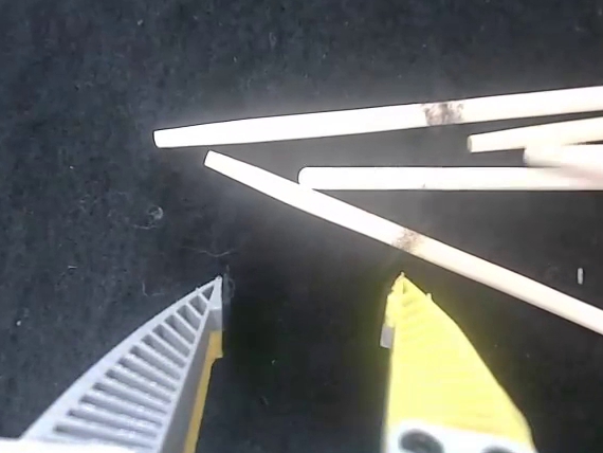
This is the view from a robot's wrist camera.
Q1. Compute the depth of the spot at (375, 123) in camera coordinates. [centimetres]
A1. Roughly 10.7 centimetres.

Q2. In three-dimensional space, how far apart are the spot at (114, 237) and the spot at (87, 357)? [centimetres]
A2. Roughly 2.8 centimetres.

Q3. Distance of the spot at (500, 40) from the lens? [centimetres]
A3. Roughly 10.6 centimetres.

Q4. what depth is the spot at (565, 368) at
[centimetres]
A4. Roughly 10.8 centimetres.

